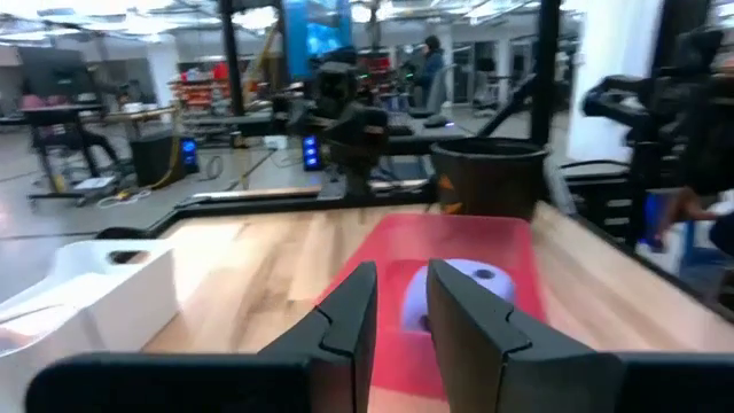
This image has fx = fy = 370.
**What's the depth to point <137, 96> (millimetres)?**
4667 millimetres.

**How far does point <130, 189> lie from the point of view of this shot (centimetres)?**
383.0 centimetres.

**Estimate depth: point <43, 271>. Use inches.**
93.2 inches.

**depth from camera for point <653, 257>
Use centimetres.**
49.3 centimetres.

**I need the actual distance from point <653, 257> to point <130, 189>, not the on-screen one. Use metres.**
4.413 metres.

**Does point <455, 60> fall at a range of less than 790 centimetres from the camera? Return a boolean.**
True

